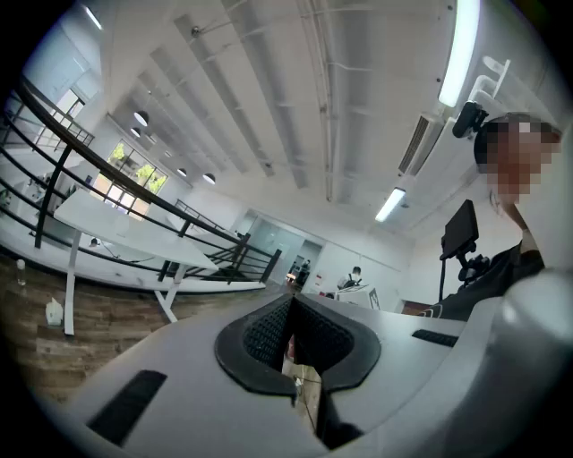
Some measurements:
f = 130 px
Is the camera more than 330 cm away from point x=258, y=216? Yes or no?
Yes.

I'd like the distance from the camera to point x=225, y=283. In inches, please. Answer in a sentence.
The z-distance from the camera to point x=225, y=283 is 109.9 in.

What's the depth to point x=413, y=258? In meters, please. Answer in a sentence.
The range from the camera to point x=413, y=258 is 3.269 m.

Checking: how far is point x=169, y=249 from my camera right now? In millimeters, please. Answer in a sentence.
Point x=169, y=249 lies at roughly 911 mm from the camera.

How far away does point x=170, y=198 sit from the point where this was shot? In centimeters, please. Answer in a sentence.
Point x=170, y=198 has a depth from the camera of 633.9 cm.

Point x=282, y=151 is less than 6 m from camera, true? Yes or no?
Yes.

